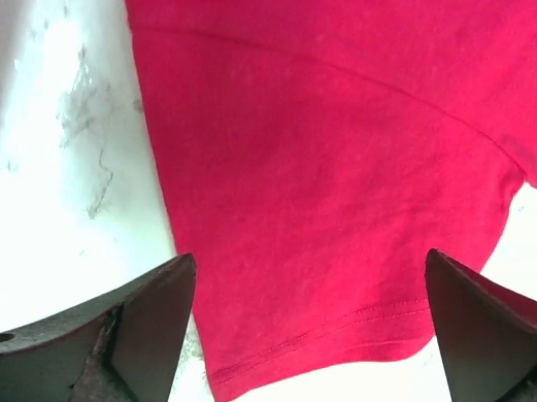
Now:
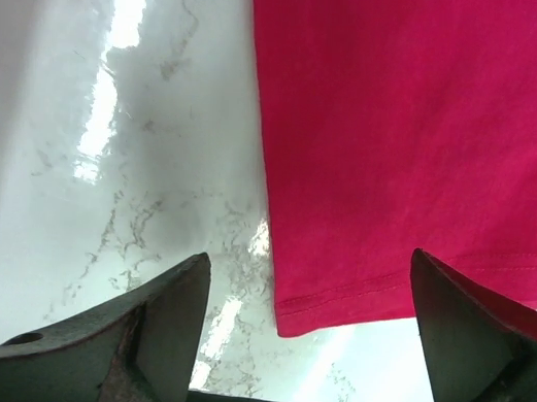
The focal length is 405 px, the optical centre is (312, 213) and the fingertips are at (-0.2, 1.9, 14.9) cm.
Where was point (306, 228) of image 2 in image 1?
[224, 310]
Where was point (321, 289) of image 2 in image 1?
[245, 357]
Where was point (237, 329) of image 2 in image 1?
out of view
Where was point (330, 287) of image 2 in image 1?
[253, 354]
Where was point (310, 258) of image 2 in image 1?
[232, 333]
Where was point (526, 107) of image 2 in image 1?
[382, 193]
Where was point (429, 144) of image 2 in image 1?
[313, 231]
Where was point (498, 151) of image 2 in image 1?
[369, 227]
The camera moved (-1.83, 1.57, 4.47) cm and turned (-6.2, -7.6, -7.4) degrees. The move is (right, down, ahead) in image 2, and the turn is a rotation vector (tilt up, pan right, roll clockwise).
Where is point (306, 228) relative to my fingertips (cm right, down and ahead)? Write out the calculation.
Same point in image 1: (224, 310)
Lens distortion: small
Corrected for the turn = (224, 310) rotated by (6.2, 7.6, 7.4) degrees = (272, 255)
Parallax in x = 272 - 306 = -34 px
Pixels from centre = 272 - 312 = -40 px
Depth = (focal length * move right - pixels from centre * move ahead) / parallax = (405 * (-1.83) - (-40) * 4.47) / (-34) = (-741.15 - (-178.8)) / (-34) = -562.35 / (-34) = 16.5 cm
Right of the camera = (x - centre x) * depth / focal length = (306 - 312) * 16.5 / 405 = -0.2 cm
Down from the camera = (y - centre y) * depth / focal length = (228 - 213) * 16.5 / 405 = 0.6 cm
Offset = (right, down, depth) - fingertips = (-0.2, 0.6, 16.5) - (-0.2, 1.9, 14.9) = (0.0, -1.3, 1.6) cm
Would the fingertips close on that exact spot? no
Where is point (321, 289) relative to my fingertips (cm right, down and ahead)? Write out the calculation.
Same point in image 1: (245, 357)
Lens distortion: small
Corrected for the turn = (245, 357) rotated by (6.2, 7.6, 7.4) degrees = (286, 302)
Parallax in x = 286 - 321 = -35 px
Pixels from centre = 286 - 312 = -26 px
Depth = (focal length * move right - pixels from centre * move ahead) / parallax = (405 * (-1.83) - (-26) * 4.47) / (-35) = (-741.15 - (-116.22)) / (-35) = -624.93 / (-35) = 17.9 cm
Right of the camera = (x - centre x) * depth / focal length = (321 - 312) * 17.9 / 405 = 0.4 cm
Down from the camera = (y - centre y) * depth / focal length = (289 - 213) * 17.9 / 405 = 3.4 cm
Offset = (right, down, depth) - fingertips = (0.4, 3.4, 17.9) - (-0.2, 1.9, 14.9) = (0.6, 1.5, 3.0) cm
Would the fingertips close on that exact spot? no
